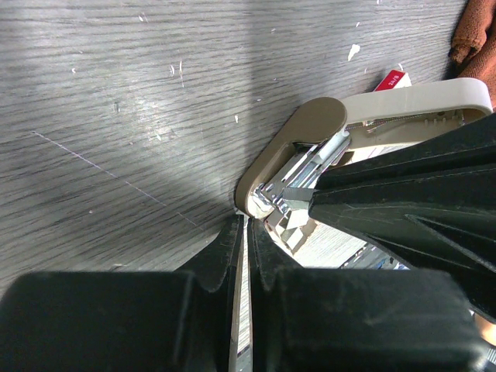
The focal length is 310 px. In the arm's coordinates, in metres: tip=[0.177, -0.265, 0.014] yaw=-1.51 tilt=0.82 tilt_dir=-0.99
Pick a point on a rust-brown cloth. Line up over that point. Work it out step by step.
Rust-brown cloth: at (474, 39)
Spot straight below the gripper: (238, 218)
Gap right in the image ~ 0.219 m
Gap up in the image ~ 0.077 m
Image right, in the arm's axes = (cos(yaw), sin(yaw)) = (cos(-1.51), sin(-1.51)) = (0.061, -0.998)
Image up, in the arm's axes = (-sin(yaw), cos(yaw)) = (0.998, 0.061)
Move = gap right * image right + gap up * image up = 0.219 * (0.061, -0.998) + 0.077 * (0.998, 0.061) = (0.090, -0.214) m
Goal = tip + move = (0.177, -0.265) + (0.090, -0.214) = (0.267, -0.479) m
Length of the move = sqrt(0.090**2 + (-0.214)**2) = 0.232 m
Lined up before the move (within 0.02 m)? 0.232 >= 0.02, so no
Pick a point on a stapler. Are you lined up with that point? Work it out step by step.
Stapler: at (319, 139)
Spot straight below the gripper: (238, 218)
Gap right in the image ~ 0.027 m
Gap up in the image ~ 0.041 m
Image right, in the arm's axes = (cos(yaw), sin(yaw)) = (cos(-1.51), sin(-1.51)) = (0.061, -0.998)
Image up, in the arm's axes = (-sin(yaw), cos(yaw)) = (0.998, 0.061)
Move = gap right * image right + gap up * image up = 0.027 * (0.061, -0.998) + 0.041 * (0.998, 0.061) = (0.043, -0.024) m
Goal = tip + move = (0.177, -0.265) + (0.043, -0.024) = (0.220, -0.289) m
Length of the move = sqrt(0.043**2 + (-0.024)**2) = 0.049 m
Lined up (within 0.02 m)? 0.049 >= 0.02, so no
